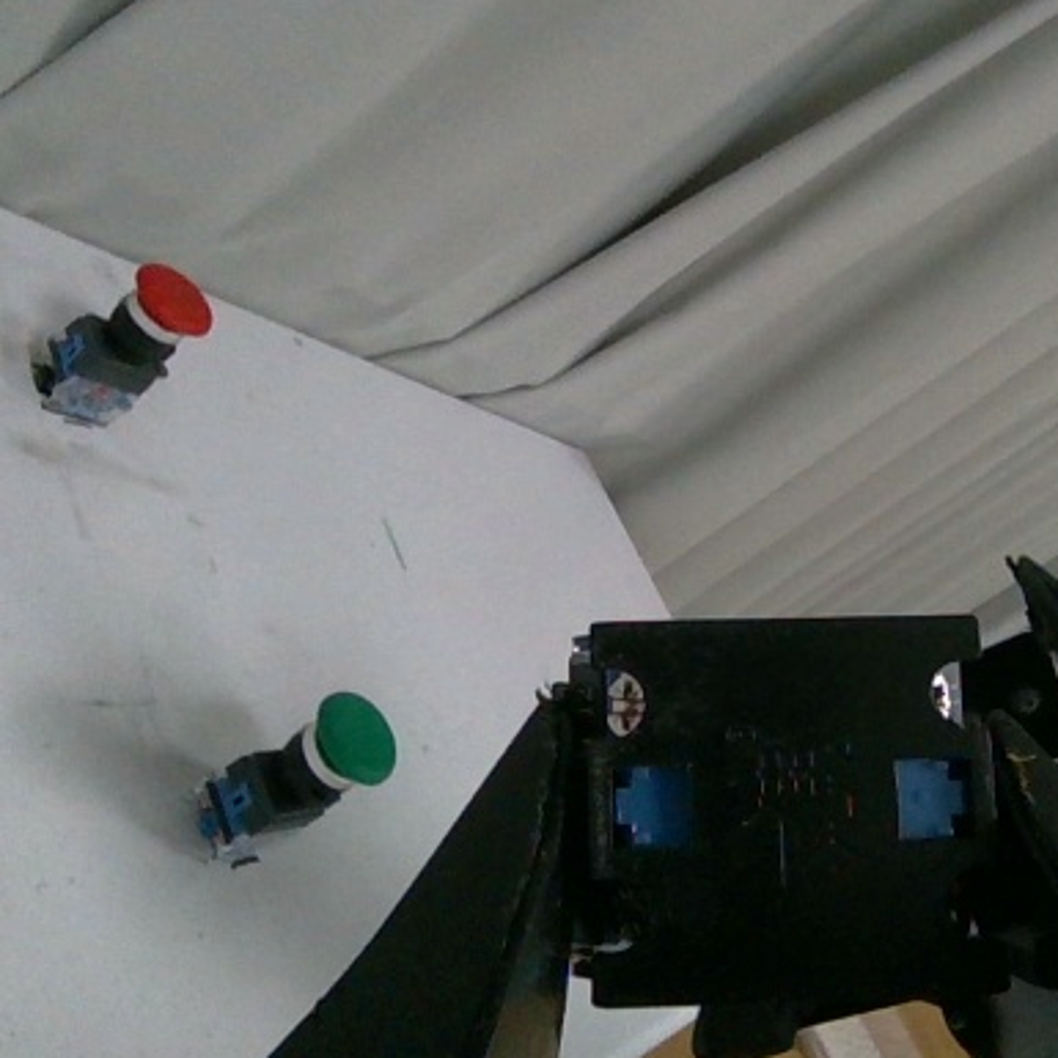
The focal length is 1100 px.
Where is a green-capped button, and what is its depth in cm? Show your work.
Pixel: (358, 740)
Opposite edges: (355, 693), (355, 781)
Size in pixels = 781 - 693 = 88 px
Real size ≈ 3.4 cm
Depth = focal length × real size / size in pixels = 1100 × 3.4 / 88 = 42.5 cm
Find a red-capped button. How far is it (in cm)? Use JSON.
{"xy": [174, 300], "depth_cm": 47.7}
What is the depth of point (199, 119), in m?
0.521
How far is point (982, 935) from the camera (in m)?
0.085
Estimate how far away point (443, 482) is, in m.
0.761
